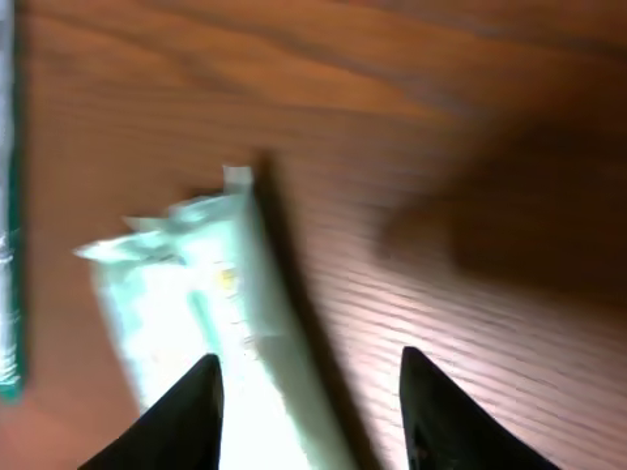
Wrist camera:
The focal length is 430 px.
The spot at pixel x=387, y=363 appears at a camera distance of 0.133 meters.
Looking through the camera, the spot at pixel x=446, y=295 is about 0.121 meters away.
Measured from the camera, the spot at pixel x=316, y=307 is 0.142 meters away.
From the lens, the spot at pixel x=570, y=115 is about 0.101 meters away.
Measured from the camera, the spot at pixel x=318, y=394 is 0.141 meters away.
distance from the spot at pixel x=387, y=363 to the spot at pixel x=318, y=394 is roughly 0.026 meters
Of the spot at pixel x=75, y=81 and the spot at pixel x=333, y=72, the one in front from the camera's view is the spot at pixel x=333, y=72.
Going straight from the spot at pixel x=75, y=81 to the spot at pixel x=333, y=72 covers 0.128 meters.
